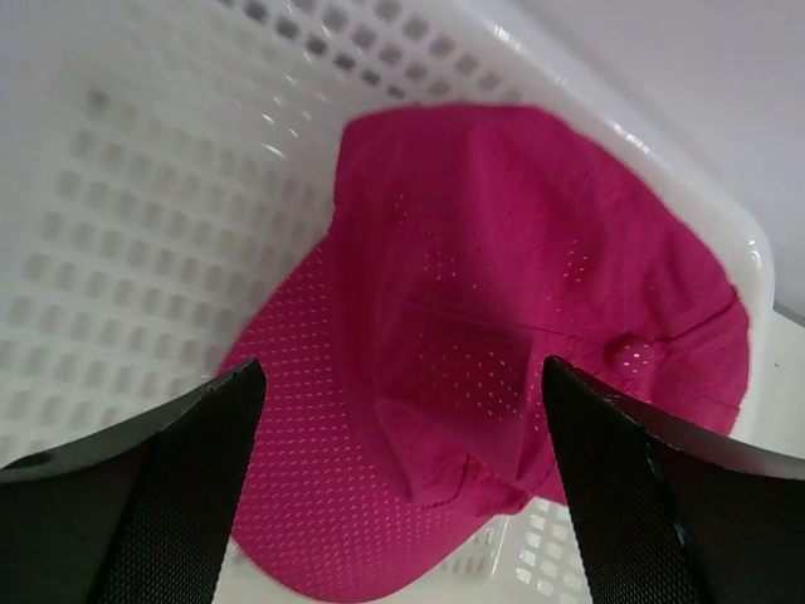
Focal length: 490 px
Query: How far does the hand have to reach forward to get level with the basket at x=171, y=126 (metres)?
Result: 0.090 metres
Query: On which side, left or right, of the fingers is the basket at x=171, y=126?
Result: left
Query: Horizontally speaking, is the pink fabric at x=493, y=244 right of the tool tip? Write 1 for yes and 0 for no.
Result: 1
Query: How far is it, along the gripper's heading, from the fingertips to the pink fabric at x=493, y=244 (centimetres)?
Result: 2.2 centimetres
